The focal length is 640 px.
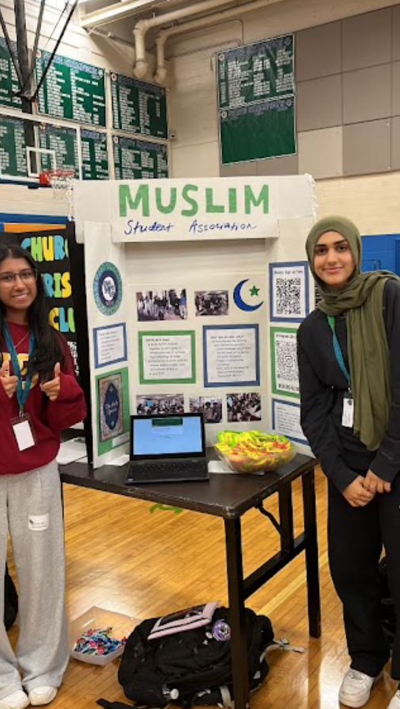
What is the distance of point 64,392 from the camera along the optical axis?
7.28 ft

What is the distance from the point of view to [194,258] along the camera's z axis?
2769mm

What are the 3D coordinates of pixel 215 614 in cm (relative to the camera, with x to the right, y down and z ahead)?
(6, 101, 252)

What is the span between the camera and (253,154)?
22.0ft

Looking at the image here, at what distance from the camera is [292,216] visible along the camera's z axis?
265 cm

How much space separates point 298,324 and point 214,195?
0.64 metres

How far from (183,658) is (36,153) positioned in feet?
15.1

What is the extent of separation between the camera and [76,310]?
2541 millimetres

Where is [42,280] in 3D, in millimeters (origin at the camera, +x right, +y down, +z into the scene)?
(-564, -263, 2293)

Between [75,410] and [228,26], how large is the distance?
5850 millimetres

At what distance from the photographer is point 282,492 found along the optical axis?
280 centimetres

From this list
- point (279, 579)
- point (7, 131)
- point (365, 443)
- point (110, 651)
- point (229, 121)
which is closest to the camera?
point (365, 443)

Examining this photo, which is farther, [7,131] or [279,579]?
[7,131]

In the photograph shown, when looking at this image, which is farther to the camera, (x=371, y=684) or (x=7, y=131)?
(x=7, y=131)

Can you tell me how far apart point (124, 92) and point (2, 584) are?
5.92 metres

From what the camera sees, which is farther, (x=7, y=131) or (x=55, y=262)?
(x=7, y=131)

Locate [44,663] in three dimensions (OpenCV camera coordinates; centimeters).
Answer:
(-56, 112, 235)

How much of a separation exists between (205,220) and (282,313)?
0.50 m

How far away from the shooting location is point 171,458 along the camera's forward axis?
2.60 m

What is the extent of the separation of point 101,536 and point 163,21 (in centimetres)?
525

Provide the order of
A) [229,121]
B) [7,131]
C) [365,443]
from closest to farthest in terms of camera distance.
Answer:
[365,443]
[7,131]
[229,121]

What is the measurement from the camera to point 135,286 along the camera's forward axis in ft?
9.00

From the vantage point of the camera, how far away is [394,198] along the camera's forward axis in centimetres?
589
